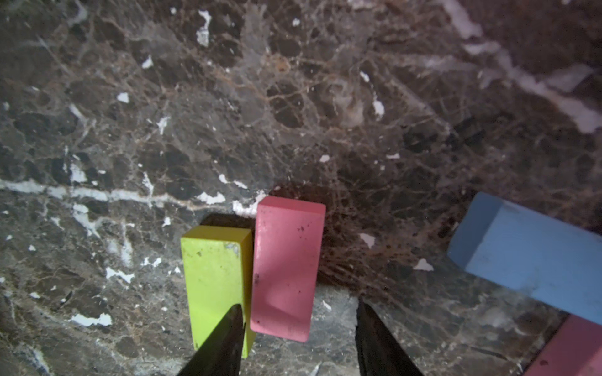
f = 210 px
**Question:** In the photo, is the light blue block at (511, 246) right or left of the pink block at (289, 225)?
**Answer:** Right

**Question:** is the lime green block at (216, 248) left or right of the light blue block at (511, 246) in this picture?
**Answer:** Left

